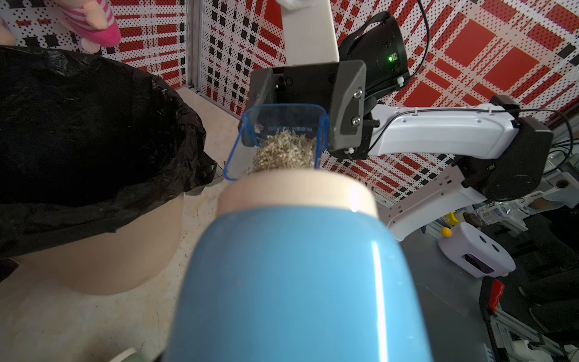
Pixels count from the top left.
In this image, the depth of the point at <167, 247> is roughly 13.8 inches.
Of the point at <153, 22> and the point at <168, 218>, the one in front from the camera's view is the point at <168, 218>.
The distance between the lens and the point at <427, 173> is 28.2 inches.
Looking through the camera, the point at <498, 340> is about 23.3 inches away.
Measured from the camera, the point at <134, 271> is 12.3 inches away.
